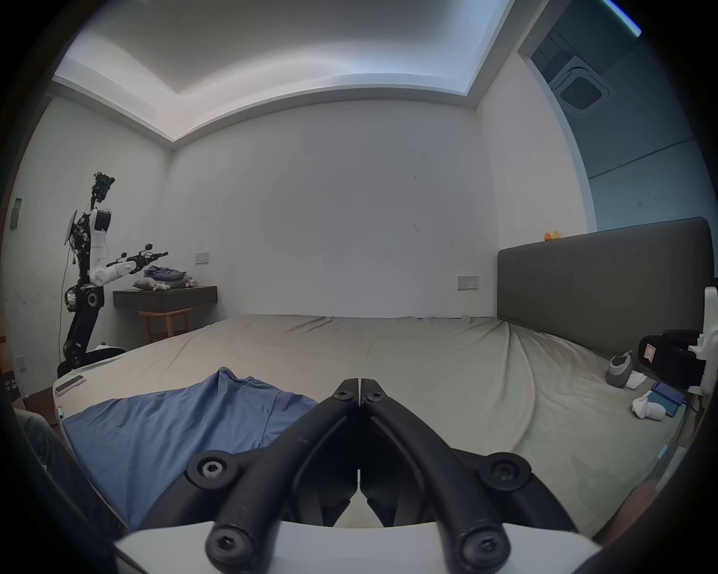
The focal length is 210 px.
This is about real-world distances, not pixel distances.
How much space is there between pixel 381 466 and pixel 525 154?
1615 mm

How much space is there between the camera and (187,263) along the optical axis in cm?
155.1

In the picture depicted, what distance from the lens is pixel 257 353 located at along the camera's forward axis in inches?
30.53

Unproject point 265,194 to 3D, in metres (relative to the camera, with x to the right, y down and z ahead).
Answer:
(-0.742, -0.739, 1.473)

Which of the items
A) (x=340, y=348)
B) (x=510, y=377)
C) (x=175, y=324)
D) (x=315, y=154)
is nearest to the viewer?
(x=510, y=377)

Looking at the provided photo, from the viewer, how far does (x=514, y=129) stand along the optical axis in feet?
3.010

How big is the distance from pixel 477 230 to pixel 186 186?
2678mm

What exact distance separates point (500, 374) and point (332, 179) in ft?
5.059

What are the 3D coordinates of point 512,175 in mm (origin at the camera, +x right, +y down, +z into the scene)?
(1060, -783, 1086)

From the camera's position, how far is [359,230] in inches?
57.25

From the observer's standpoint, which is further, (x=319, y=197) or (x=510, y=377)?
(x=319, y=197)

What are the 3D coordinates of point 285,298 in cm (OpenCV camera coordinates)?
(-54.8, 7.9, 151.9)

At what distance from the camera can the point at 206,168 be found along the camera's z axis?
1486mm

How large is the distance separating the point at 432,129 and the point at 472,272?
3.966 feet

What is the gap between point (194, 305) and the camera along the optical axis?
50.18 inches

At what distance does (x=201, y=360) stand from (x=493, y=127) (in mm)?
2337

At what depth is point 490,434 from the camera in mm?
309

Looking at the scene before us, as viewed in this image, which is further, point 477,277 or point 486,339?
point 477,277

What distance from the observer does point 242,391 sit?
0.477 m

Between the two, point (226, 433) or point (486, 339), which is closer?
point (226, 433)

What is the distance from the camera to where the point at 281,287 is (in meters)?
1.514

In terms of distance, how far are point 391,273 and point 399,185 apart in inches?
25.64

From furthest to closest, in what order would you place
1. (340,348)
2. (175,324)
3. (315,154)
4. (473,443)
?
(315,154) > (175,324) > (340,348) > (473,443)
